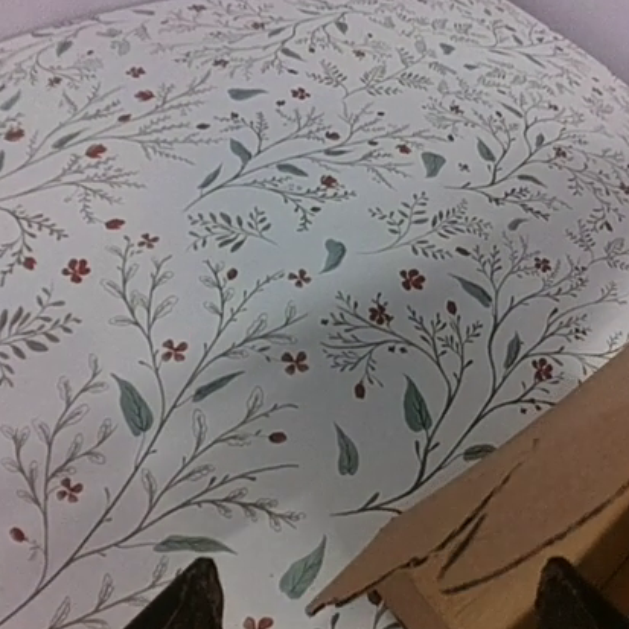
Which side edge, right or left, could the red flower at x=76, y=268 reach only after the longer sideways trip? Answer in JSON. Answer: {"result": "right"}
Where, right or left, would the red flower at x=76, y=268 be in a left-right mirrored copy of the picture? Answer in JSON. Answer: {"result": "right"}
